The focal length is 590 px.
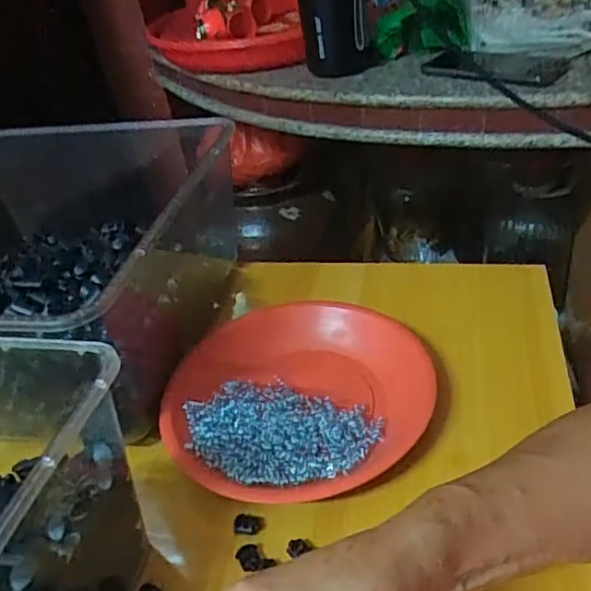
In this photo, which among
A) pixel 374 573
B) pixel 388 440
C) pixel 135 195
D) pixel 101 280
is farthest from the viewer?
pixel 135 195

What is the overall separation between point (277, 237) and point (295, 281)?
616 mm

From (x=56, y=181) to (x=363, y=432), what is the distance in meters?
0.44

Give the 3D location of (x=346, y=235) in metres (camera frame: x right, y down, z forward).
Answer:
(0.119, -0.138, 1.368)

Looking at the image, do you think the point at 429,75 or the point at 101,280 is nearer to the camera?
the point at 101,280

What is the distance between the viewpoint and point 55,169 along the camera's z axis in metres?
0.64

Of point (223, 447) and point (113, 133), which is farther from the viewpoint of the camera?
point (113, 133)

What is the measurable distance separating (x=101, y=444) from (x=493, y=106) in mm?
581

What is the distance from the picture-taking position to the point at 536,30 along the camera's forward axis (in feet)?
2.57

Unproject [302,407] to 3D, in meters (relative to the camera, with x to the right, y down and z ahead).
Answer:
(0.006, 0.081, 0.427)

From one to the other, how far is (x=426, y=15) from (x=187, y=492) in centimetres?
68.7

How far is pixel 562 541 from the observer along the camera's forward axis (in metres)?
0.28

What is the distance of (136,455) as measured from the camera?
44.1 centimetres

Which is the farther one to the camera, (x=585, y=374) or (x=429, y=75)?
(x=585, y=374)

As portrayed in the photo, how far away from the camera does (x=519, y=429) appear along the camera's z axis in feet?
1.35

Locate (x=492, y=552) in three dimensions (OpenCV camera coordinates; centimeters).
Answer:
(9.0, 11.8, 26.1)

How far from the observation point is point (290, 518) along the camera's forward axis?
1.214 feet

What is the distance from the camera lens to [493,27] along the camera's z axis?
80.9cm

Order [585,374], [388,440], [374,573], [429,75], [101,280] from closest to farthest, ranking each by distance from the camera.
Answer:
[374,573] → [388,440] → [101,280] → [429,75] → [585,374]

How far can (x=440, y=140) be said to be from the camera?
75.3cm

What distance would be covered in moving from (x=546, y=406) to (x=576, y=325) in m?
0.84

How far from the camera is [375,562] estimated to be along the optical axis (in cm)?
23.0

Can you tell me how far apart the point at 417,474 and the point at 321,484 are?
0.07 meters
